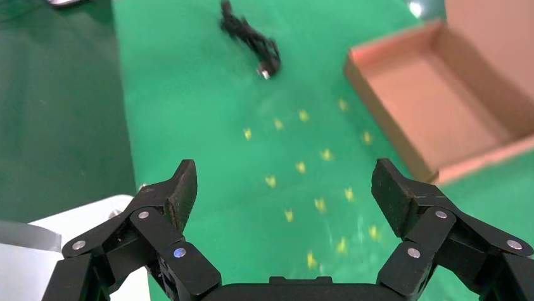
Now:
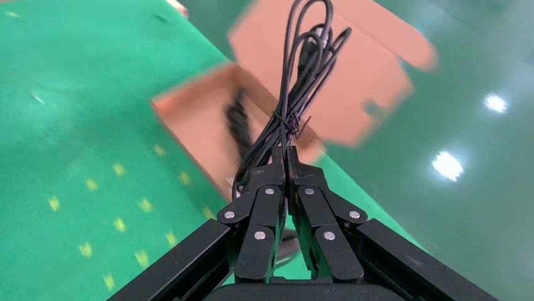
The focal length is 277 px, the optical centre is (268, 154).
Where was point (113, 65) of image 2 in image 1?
[305, 18]
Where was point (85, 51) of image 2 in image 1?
[281, 3]
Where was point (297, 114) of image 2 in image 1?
moved
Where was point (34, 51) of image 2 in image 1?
out of view
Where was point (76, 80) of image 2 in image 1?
[272, 29]
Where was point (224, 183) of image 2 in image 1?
[410, 153]
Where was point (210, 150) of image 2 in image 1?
[397, 116]
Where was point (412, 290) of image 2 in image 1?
on the gripper
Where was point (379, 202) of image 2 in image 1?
out of view
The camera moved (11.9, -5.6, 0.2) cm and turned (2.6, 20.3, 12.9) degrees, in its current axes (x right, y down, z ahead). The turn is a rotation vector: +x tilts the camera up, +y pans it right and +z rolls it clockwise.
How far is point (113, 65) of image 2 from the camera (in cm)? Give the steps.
Match in image 1: (305, 18)
Lens distortion: small
With the camera's turn undone = (305, 18) rotated by (-2.6, -20.3, -12.9) degrees = (176, 35)
Shift in x = 176 − 113 = 63 px
Pixels from centre = 176 − 268 = -92 px
Depth = (focal length × move right − pixels from centre × move ahead) / shift = (277 × 11.9 − (-92) × 0.2) / 63 = (3296.3 − (-18.4)) / 63 = 3314.7 / 63 = 52.6 cm
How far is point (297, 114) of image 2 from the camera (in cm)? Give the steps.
Match in image 1: it moved, so can't triangulate
Depth ≈ 16.4 cm
